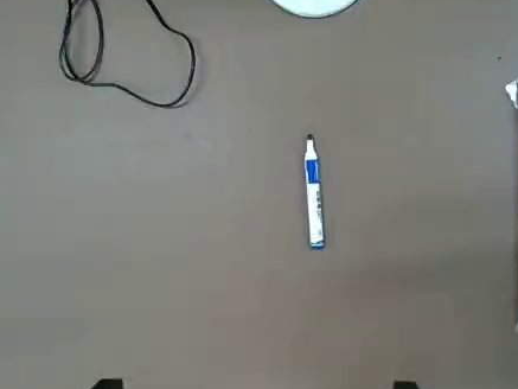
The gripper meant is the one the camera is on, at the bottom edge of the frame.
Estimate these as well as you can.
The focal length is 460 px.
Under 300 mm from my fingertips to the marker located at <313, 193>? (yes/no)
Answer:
no
